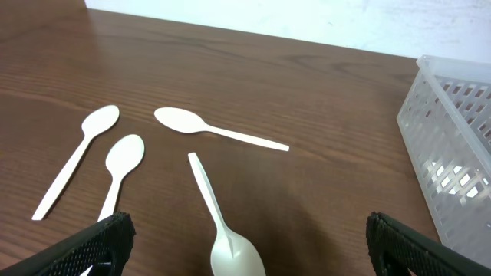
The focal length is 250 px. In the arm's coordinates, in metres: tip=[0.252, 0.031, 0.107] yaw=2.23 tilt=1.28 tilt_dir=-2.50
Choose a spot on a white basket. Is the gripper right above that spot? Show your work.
White basket: at (443, 117)
Going straight down, the gripper lands: below the image
Offset right in the image ~ 0.195 m
Offset up in the image ~ 0.144 m
Image right, in the arm's axes = (cos(yaw), sin(yaw)) = (cos(2.23), sin(2.23)) = (-0.612, 0.790)
Image up, in the arm's axes = (-sin(yaw), cos(yaw)) = (-0.790, -0.612)
Move = offset right * image right + offset up * image up = 0.195 * (-0.612, 0.790) + 0.144 * (-0.790, -0.612) = (-0.233, 0.066) m
Goal = tip + move = (0.252, 0.031) + (-0.233, 0.066) = (0.019, 0.097) m
Distance to move = sqrt((-0.233)**2 + 0.066**2) = 0.242 m
Lined up (within 0.02 m)? 0.242 >= 0.02, so no
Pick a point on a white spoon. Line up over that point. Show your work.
White spoon: at (178, 119)
Going straight down, the gripper lands: below the image
Offset right in the image ~ -0.079 m
Offset up in the image ~ 0.199 m
Image right, in the arm's axes = (cos(yaw), sin(yaw)) = (cos(2.23), sin(2.23)) = (-0.612, 0.790)
Image up, in the arm's axes = (-sin(yaw), cos(yaw)) = (-0.790, -0.612)
Move = offset right * image right + offset up * image up = -0.079 * (-0.612, 0.790) + 0.199 * (-0.790, -0.612) = (-0.109, -0.184) m
Goal = tip + move = (0.252, 0.031) + (-0.109, -0.184) = (0.143, -0.153) m
Distance to move = sqrt((-0.109)**2 + (-0.184)**2) = 0.214 m
Lined up before moving (within 0.02 m)? 0.214 >= 0.02, so no
